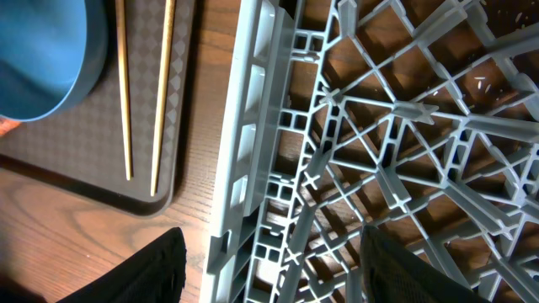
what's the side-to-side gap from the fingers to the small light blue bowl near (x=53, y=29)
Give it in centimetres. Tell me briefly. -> Just about 25.1 cm to the left.
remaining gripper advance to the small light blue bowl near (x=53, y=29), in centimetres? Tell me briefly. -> 27.2 cm forward.
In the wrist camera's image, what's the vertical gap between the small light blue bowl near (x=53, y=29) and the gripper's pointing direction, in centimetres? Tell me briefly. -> 6.8 cm up in the tool frame.
